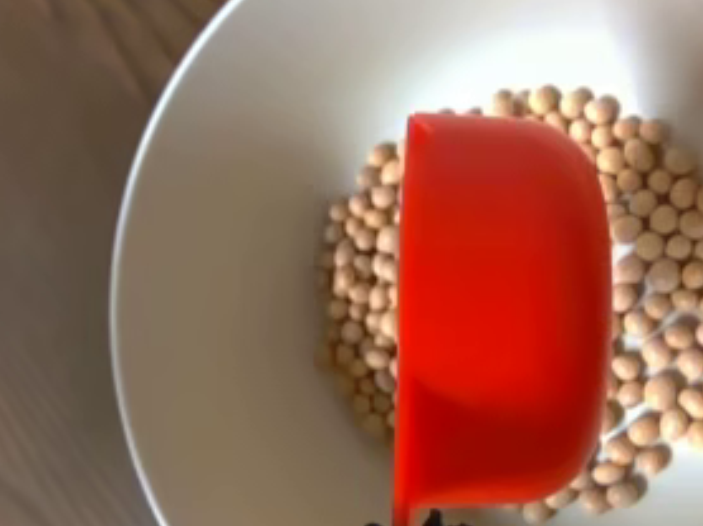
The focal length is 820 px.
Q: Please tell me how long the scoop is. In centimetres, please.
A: 4.9cm
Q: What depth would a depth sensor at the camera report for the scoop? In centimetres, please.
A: 9.8cm
